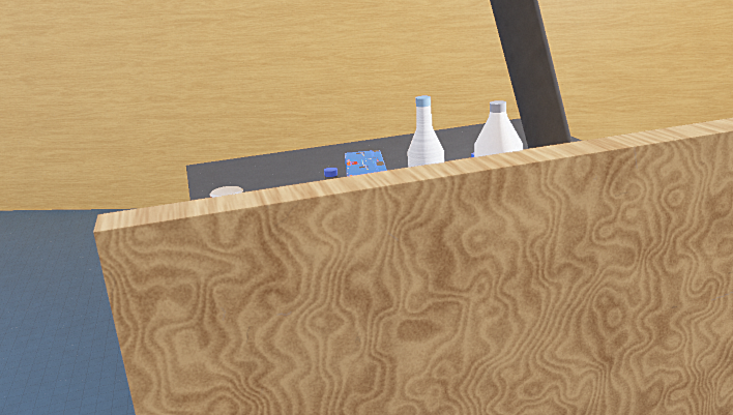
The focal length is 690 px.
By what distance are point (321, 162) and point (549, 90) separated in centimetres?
143.9

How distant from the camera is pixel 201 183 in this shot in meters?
1.999

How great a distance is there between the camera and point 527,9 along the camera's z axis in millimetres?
686

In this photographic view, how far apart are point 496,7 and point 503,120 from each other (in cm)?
58.2

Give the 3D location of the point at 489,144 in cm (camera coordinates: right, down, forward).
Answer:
(22.5, -11.6, 126.5)

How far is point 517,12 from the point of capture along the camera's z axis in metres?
0.687

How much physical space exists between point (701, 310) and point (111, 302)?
28.0cm

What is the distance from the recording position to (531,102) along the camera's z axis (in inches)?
28.04

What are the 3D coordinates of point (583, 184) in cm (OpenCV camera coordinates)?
(9.6, -1.0, 30.5)

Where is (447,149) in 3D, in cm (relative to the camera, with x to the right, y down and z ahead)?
(25.2, -18.0, 214.6)

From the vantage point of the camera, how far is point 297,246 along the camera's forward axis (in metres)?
0.278

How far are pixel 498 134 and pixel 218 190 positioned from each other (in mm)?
652

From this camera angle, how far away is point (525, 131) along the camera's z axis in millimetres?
737

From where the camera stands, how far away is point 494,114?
1.266 meters

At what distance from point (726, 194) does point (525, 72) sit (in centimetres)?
39.8

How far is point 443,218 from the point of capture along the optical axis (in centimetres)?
29.2

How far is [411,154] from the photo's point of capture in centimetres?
143.7

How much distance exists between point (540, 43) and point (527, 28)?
22mm
